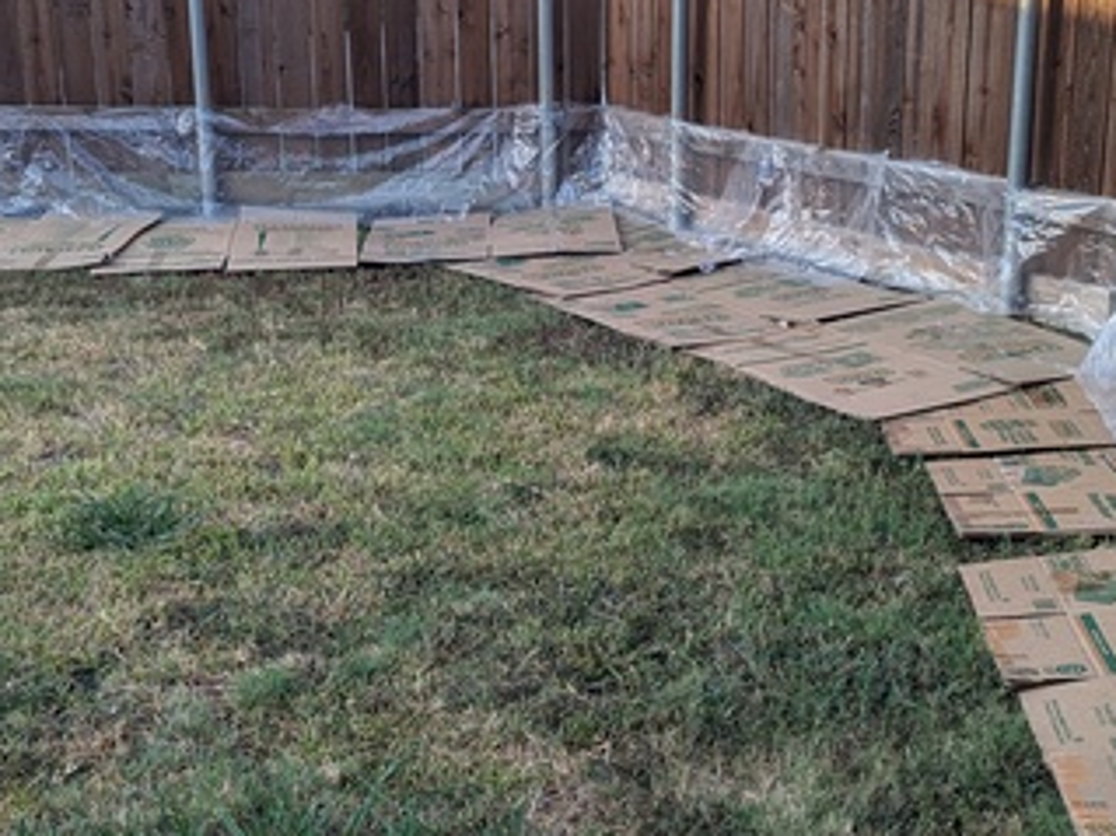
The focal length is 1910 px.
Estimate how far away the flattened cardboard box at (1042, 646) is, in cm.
391.6
